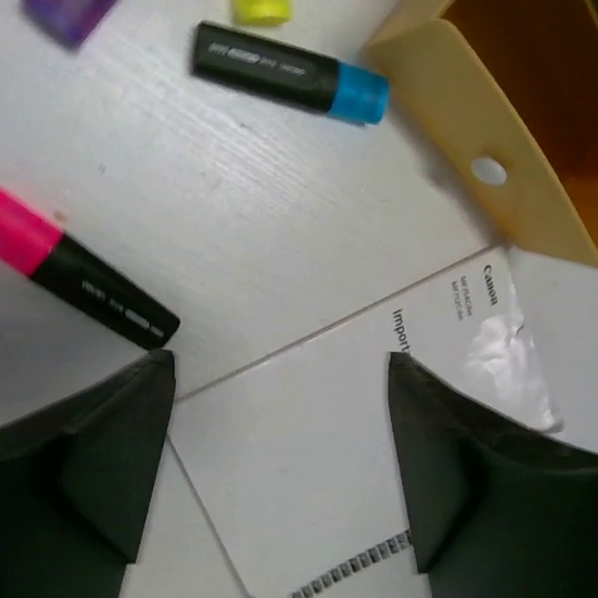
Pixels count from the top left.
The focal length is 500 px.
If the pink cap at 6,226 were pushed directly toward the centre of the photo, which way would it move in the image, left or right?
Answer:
Right.
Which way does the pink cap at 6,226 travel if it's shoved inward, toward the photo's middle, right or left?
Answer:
Right.
